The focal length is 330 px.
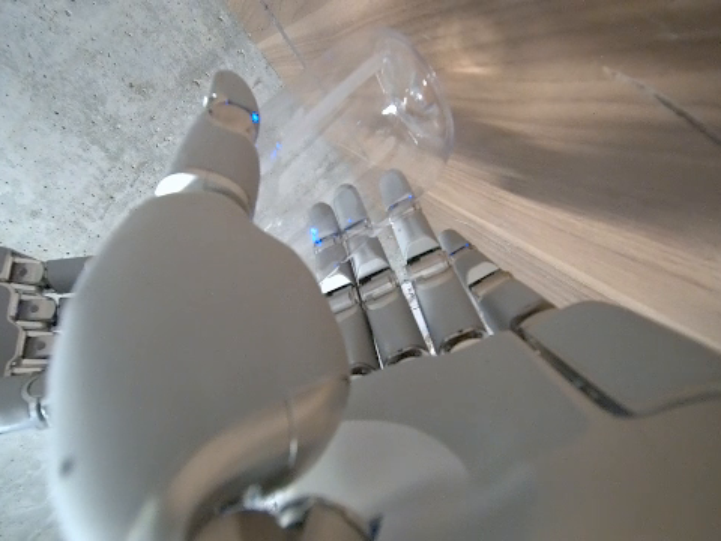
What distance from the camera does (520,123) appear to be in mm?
159

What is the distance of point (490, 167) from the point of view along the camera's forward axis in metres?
0.208

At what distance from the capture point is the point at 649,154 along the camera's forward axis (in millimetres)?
118

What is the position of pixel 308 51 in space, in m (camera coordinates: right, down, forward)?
(-0.054, -0.204, 0.341)

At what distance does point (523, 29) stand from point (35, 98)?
662mm

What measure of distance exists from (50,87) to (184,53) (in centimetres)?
19.9

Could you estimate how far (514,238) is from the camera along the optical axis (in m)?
0.252

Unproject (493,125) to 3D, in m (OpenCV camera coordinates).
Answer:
(0.067, -0.067, 0.176)

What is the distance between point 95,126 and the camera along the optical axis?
0.509 meters

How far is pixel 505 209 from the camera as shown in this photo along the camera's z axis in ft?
0.754

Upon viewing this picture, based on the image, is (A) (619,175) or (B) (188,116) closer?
(A) (619,175)

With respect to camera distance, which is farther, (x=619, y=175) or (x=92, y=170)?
(x=92, y=170)

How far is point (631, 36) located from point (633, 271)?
10.6cm

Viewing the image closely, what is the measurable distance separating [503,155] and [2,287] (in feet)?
0.929

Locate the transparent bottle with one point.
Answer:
(376, 104)

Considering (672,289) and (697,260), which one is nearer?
(697,260)

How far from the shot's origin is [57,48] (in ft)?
1.507

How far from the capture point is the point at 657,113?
10.6cm
